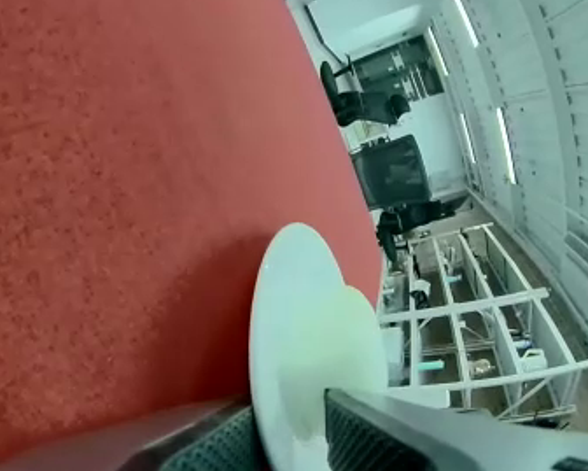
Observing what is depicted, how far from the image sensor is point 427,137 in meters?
5.117

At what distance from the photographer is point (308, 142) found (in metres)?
0.269

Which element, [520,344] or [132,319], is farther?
[520,344]

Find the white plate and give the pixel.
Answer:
(301, 330)

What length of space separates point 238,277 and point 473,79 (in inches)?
263.05

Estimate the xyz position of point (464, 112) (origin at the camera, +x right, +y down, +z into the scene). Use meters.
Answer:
(3.528, -2.635, 4.803)

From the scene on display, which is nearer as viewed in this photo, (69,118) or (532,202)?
(69,118)

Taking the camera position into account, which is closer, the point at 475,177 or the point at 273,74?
the point at 273,74

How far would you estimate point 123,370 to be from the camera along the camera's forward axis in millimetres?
65

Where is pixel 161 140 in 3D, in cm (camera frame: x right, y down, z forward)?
(-5.4, -4.0, 10.1)

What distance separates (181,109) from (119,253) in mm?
77

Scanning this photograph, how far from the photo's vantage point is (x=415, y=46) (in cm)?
464.6

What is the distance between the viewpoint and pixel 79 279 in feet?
0.205

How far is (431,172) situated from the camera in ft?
17.243

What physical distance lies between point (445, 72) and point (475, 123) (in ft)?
3.964

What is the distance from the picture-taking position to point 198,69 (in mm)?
133

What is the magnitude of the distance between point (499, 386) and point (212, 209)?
304.2 cm

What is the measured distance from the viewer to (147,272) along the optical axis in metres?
0.082
